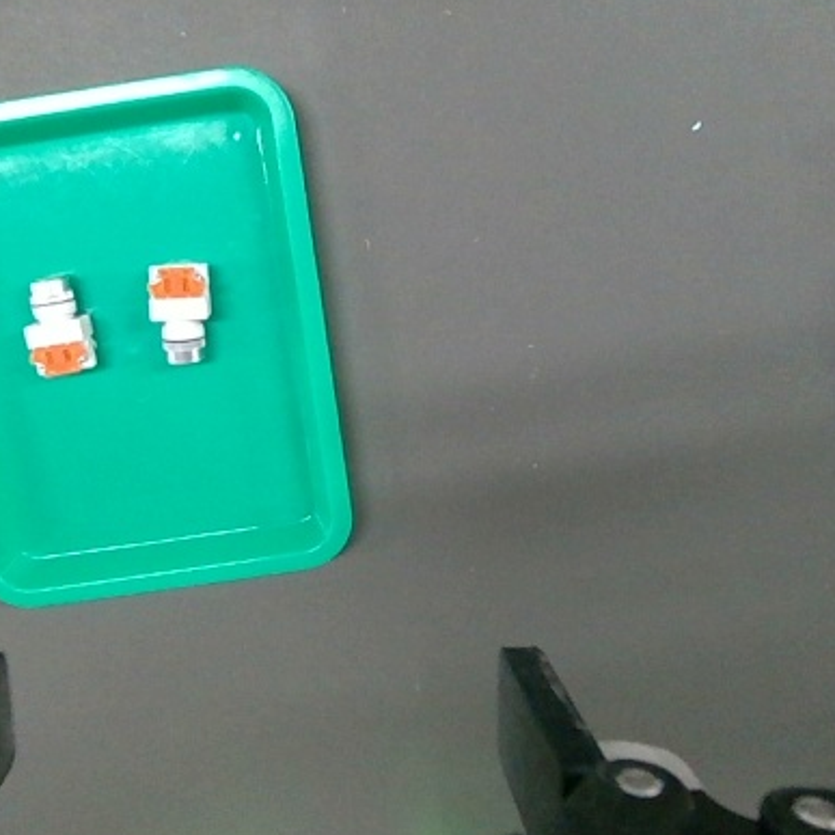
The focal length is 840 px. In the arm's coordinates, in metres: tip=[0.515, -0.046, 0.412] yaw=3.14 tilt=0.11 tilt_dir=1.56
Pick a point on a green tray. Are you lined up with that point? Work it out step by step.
Green tray: at (134, 475)
Spot straight below the gripper: (295, 365)
Error right in the picture ≈ -0.115 m
Error up in the picture ≈ -0.078 m
Picture right, in the arm's axes = (cos(yaw), sin(yaw)) = (cos(3.14), sin(3.14)) = (-1.000, 0.002)
Picture up, in the arm's axes = (-sin(yaw), cos(yaw)) = (-0.002, -1.000)
Move = error right × picture right + error up × picture up = -0.115 × (-1.000, 0.002) + (-0.078) × (-0.002, -1.000) = (0.115, 0.078) m
Target = tip + move = (0.515, -0.046) + (0.115, 0.078) = (0.630, 0.032) m
Distance to move = √(0.115² + 0.078²) = 0.139 m
Lined up (within 0.02 m)? 0.139 ≥ 0.02, so no
